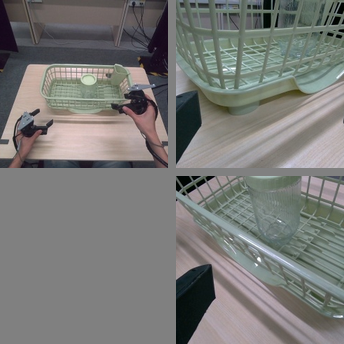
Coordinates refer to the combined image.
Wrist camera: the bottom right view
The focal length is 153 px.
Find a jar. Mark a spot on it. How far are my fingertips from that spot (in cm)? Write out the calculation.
Where the fingertips would meet: pixel (280, 268), depth ~ 11.2 cm
Jar: pixel (275, 207), depth ~ 21.4 cm
Forward = object depth - fingertip depth = 21.4 - 11.2 = 10.2 cm
Right of the fingertips ~ 0.2 cm
Down from the fingertips ~ -8.0 cm
Distance = sqrt(forward**2 + right**2 + down**2) = sqrt(10.2**2 + 0.2**2 + (-8.0)**2) = 13.0 cm
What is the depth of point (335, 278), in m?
0.255
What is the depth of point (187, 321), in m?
0.067
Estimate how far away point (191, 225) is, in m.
0.425
